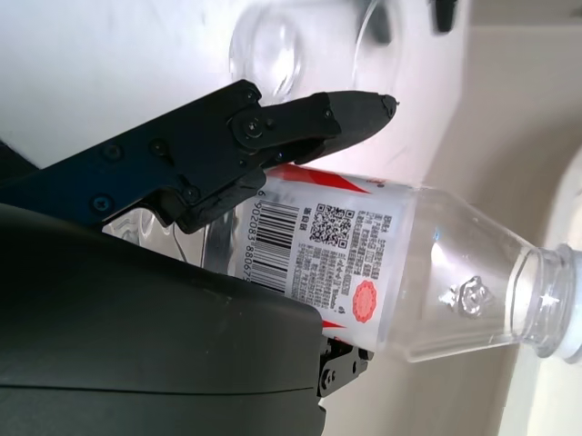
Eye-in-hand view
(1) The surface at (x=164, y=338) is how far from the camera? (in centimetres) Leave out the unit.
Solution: 5.9
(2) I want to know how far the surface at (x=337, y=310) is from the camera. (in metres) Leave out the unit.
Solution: 0.095
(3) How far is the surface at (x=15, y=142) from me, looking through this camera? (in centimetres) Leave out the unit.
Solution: 13.9
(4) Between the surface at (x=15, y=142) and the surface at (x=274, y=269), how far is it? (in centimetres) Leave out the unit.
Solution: 11.9
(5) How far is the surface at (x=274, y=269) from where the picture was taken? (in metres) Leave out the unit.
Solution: 0.102
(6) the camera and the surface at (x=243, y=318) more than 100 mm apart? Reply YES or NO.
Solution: NO
